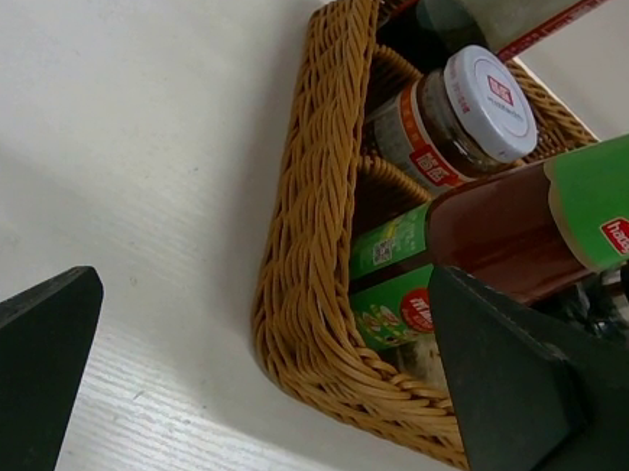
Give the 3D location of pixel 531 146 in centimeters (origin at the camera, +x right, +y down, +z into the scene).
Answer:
(10.7, -4.4, 28.4)

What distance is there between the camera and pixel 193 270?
9.93 inches

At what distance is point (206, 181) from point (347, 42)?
4.25 inches

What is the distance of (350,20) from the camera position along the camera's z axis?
31.2cm

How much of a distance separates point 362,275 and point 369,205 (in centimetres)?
5.2

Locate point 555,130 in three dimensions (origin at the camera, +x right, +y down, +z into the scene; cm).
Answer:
(19.9, -8.7, 47.4)

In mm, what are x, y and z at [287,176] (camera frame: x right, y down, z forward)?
(-15, -31, 296)

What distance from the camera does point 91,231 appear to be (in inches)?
8.93

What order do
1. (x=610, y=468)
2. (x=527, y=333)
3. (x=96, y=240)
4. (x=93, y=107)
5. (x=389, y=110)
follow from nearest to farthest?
(x=610, y=468)
(x=527, y=333)
(x=96, y=240)
(x=93, y=107)
(x=389, y=110)

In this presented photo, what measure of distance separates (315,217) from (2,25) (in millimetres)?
160

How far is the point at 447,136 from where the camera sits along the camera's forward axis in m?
0.274

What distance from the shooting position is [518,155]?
0.278 m

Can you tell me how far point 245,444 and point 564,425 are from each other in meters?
0.180

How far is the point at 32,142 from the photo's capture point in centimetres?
22.3

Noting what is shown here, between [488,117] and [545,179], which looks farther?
[488,117]

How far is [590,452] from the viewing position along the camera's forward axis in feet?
0.249

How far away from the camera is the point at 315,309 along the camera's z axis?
0.721 feet

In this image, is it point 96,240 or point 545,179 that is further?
point 96,240

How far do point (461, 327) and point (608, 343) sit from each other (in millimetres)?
39

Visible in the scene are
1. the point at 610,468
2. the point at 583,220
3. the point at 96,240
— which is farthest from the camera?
the point at 96,240

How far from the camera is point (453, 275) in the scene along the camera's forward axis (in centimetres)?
13.7

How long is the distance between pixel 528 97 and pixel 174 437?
1.199ft

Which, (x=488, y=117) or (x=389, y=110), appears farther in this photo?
(x=389, y=110)
